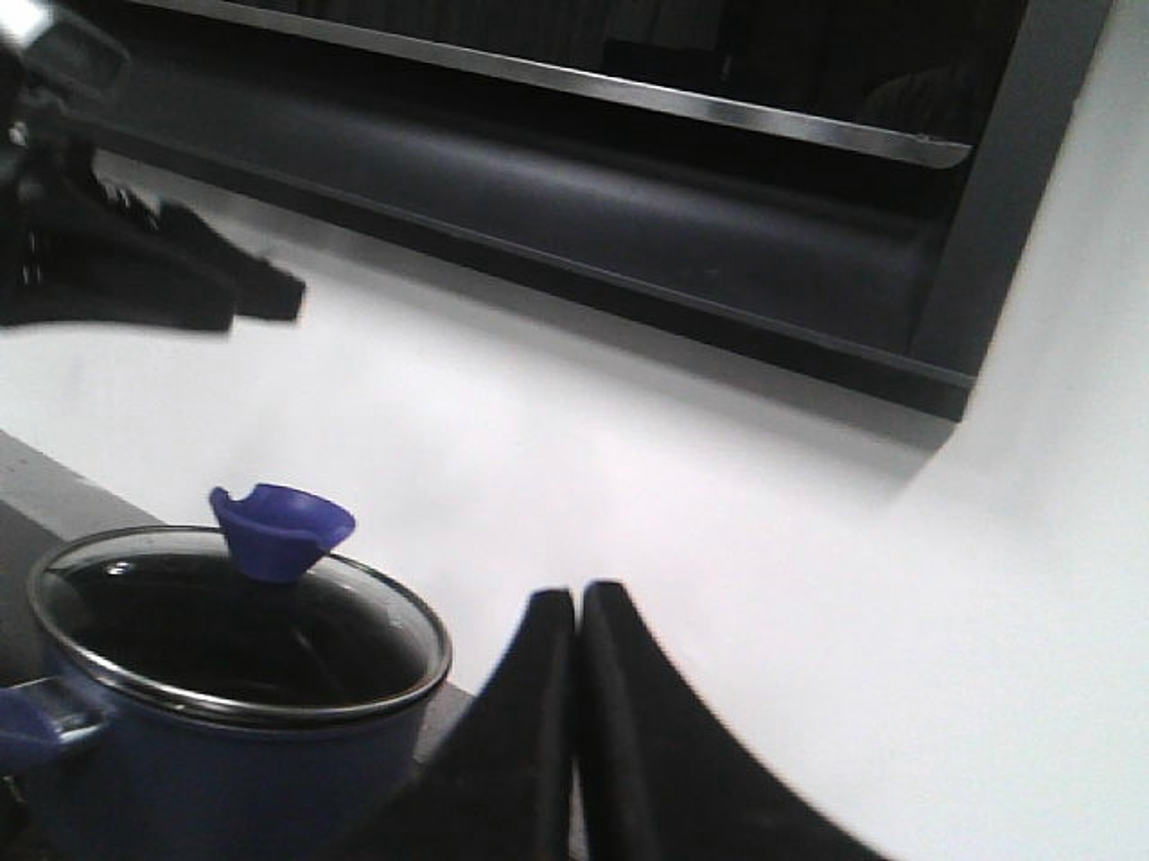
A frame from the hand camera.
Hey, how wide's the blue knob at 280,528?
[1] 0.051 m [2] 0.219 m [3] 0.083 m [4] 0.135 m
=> [1]
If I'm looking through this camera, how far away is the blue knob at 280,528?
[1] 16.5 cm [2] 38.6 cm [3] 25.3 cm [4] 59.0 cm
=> [2]
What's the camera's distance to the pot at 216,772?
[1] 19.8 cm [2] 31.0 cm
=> [2]
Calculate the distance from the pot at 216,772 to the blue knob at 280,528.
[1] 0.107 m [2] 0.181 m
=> [1]
